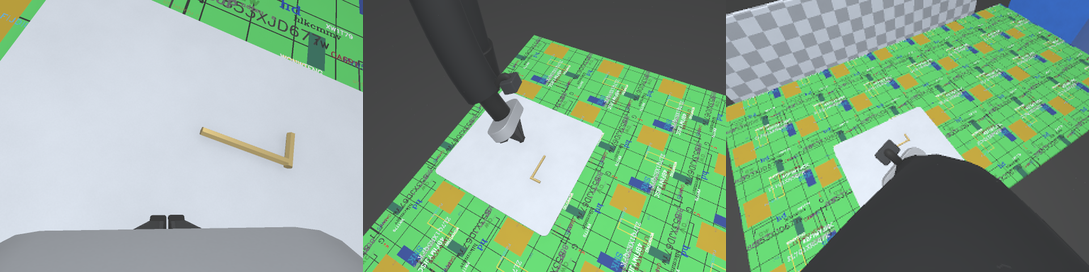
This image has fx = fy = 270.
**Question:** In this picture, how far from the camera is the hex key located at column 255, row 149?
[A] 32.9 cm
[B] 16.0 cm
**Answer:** B

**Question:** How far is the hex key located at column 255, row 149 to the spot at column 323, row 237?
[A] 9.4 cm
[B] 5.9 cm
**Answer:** A

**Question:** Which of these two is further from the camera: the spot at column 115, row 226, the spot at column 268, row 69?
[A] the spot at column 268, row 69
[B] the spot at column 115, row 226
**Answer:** A

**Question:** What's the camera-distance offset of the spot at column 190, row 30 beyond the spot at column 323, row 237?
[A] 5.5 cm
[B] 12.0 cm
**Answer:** B

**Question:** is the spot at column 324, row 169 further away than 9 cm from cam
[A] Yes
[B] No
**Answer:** A

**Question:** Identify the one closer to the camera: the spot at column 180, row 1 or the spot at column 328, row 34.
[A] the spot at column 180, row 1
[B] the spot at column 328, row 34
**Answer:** A

